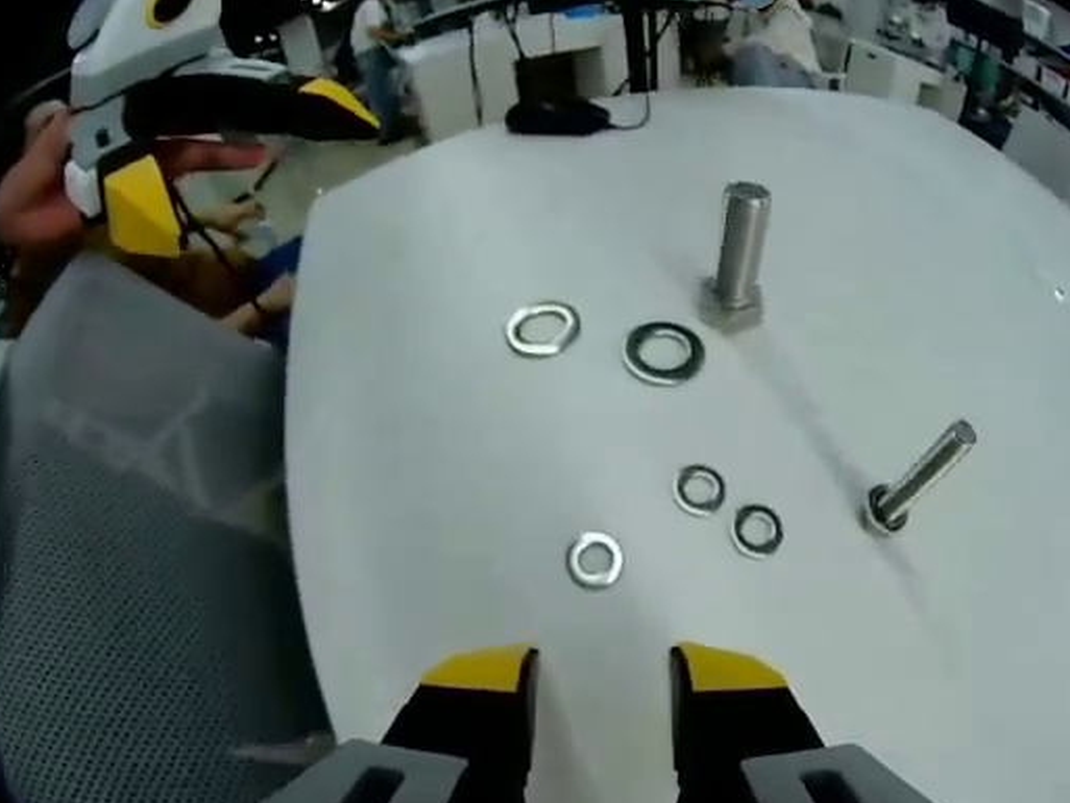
Prompt: How wide is the small washer at 662,330, so I know how far to open the claw?
[A] 35 mm [B] 87 mm [C] 55 mm [D] 139 mm
Response: [A] 35 mm

Prompt: Checking: how far is the small washer at 662,330 from my camera right now?
[A] 109 mm [B] 194 mm
Response: [B] 194 mm

